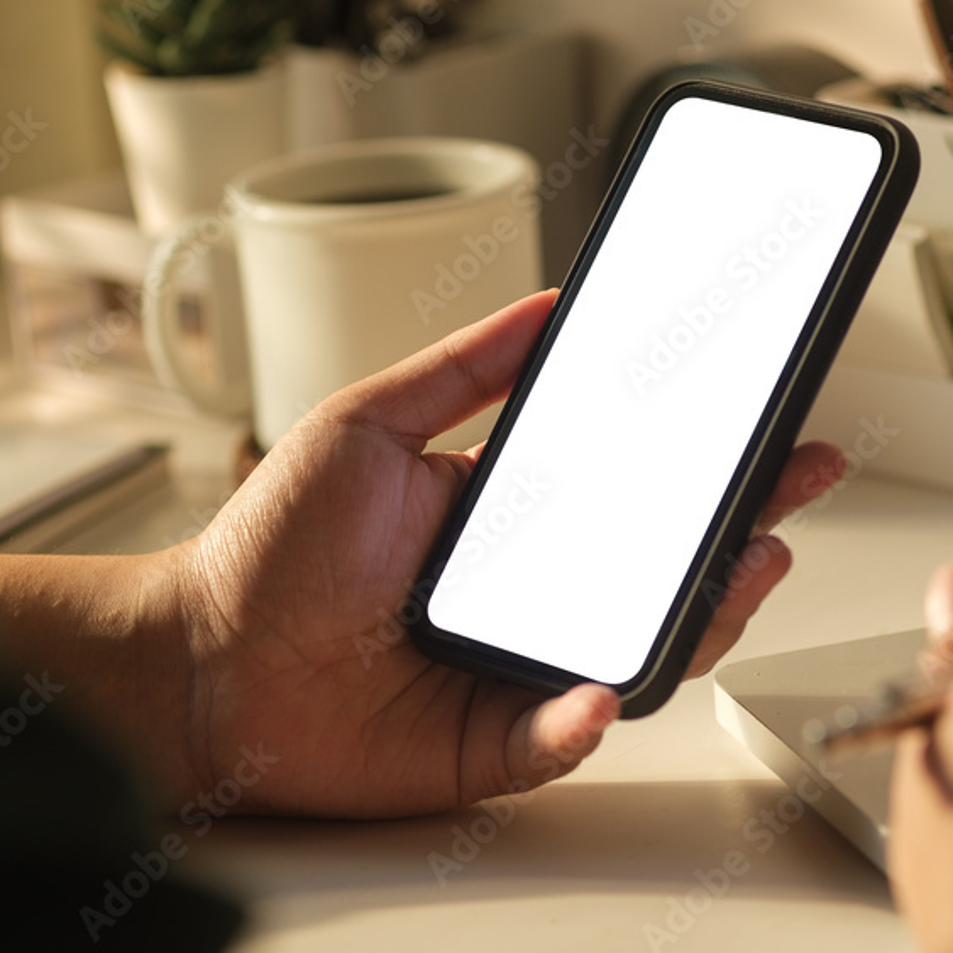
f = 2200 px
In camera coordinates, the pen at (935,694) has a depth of forty-three centimetres.
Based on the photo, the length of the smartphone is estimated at sixteen centimetres.
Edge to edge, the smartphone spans seven centimetres.
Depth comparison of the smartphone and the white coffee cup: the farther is the white coffee cup.
